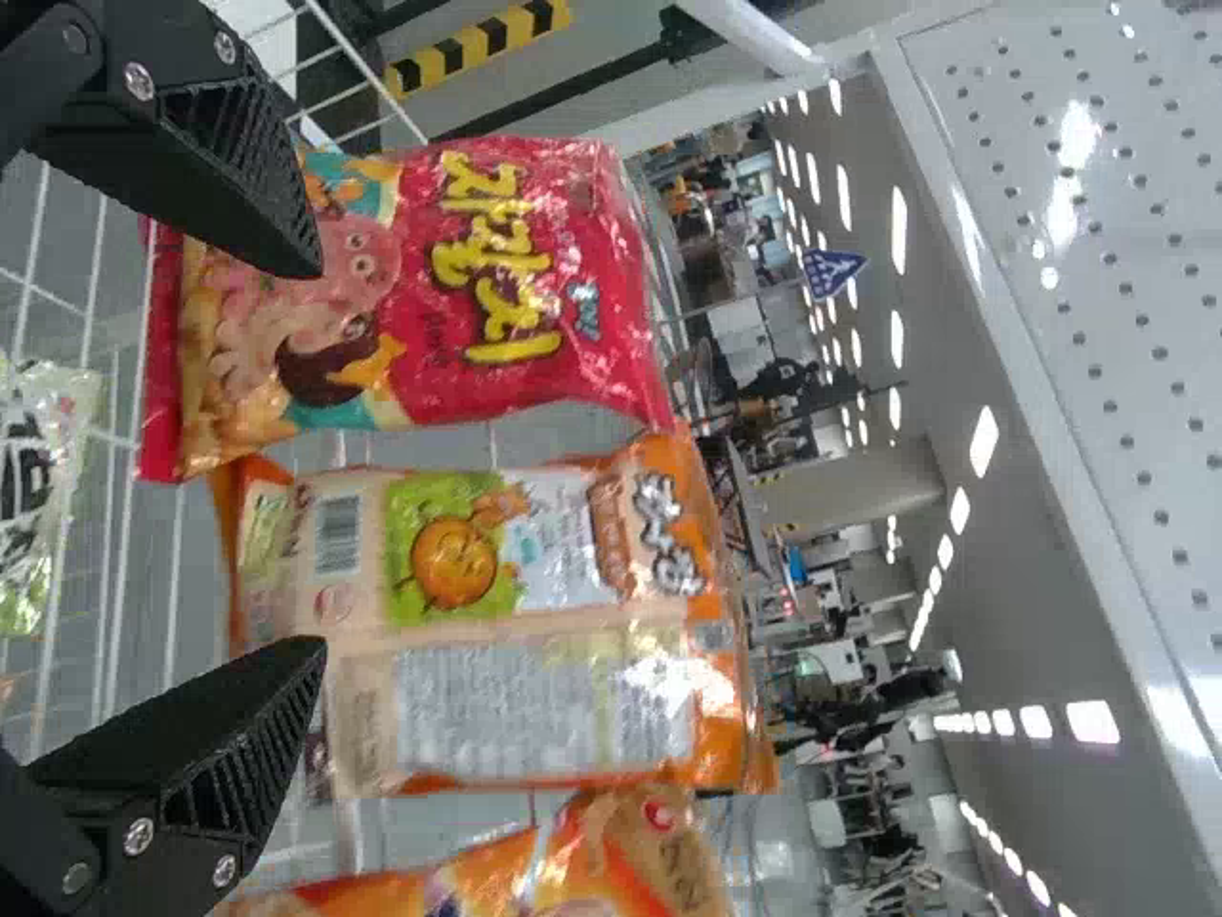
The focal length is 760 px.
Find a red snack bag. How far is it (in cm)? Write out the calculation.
Pixel: (478, 295)
Edges: (150, 326), (641, 273)
Size in pixels = √((641 - 150)² + (326 - 273)²) = 494 px
True size ≈ 22.3 cm
Depth = focal length × true size / size in pixels = 760 × 22.3 / 494 = 34.3 cm
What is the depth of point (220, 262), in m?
0.322
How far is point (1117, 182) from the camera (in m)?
0.335
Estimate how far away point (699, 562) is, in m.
0.316
